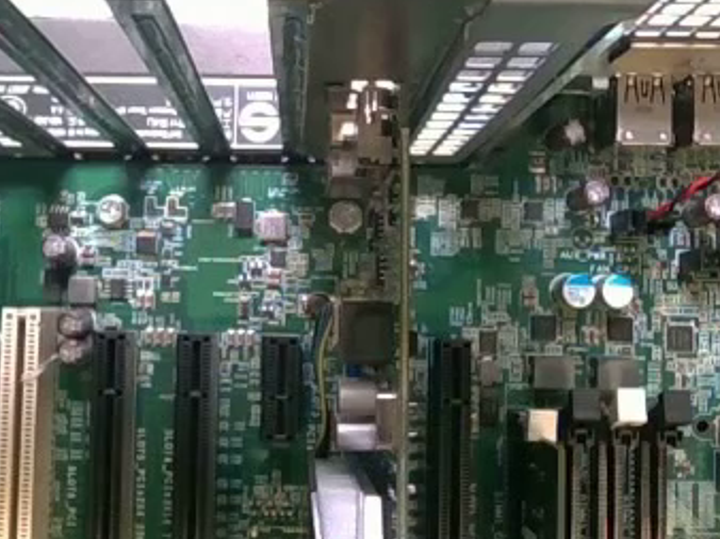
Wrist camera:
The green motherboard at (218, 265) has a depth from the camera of 20.9 cm.
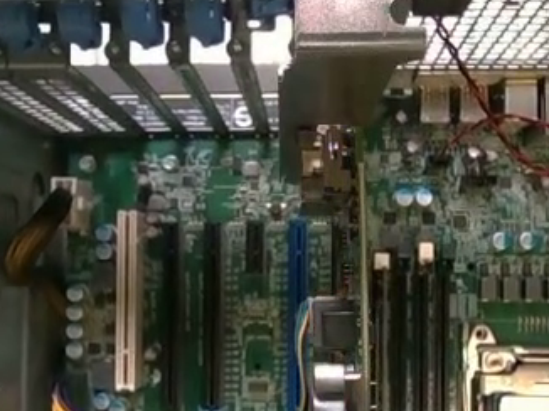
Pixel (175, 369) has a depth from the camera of 31.7 cm.
